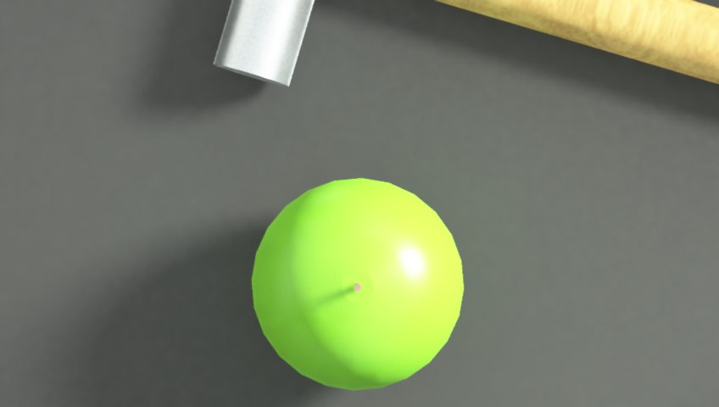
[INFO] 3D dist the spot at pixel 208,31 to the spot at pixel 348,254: 11.1 cm
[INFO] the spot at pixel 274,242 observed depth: 72.3 cm
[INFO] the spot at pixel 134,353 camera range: 77.2 cm
